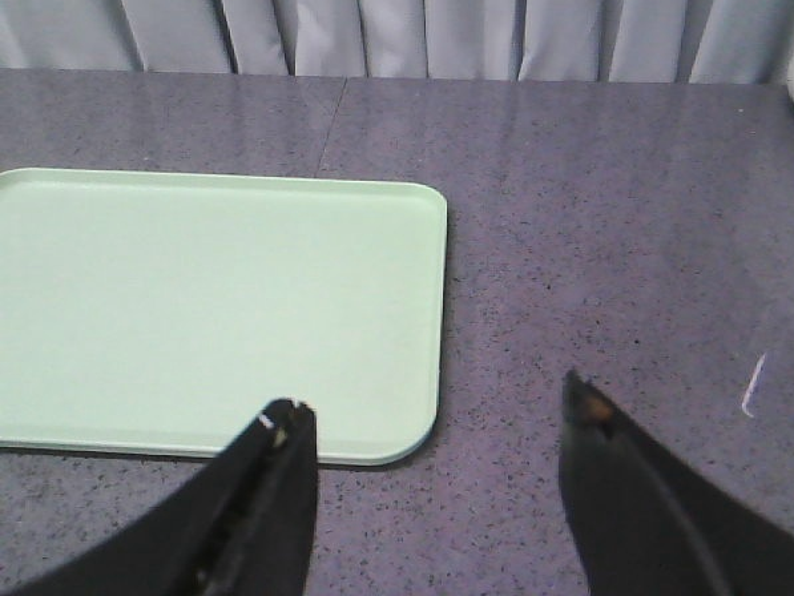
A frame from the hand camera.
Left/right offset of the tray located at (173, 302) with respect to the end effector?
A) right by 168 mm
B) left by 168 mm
B) left by 168 mm
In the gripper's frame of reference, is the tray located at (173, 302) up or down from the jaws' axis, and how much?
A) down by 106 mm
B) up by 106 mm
A) down by 106 mm
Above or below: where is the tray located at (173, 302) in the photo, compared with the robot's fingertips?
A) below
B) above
B) above
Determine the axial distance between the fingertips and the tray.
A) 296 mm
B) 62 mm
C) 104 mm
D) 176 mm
A) 296 mm
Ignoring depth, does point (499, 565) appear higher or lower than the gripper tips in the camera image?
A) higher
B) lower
B) lower
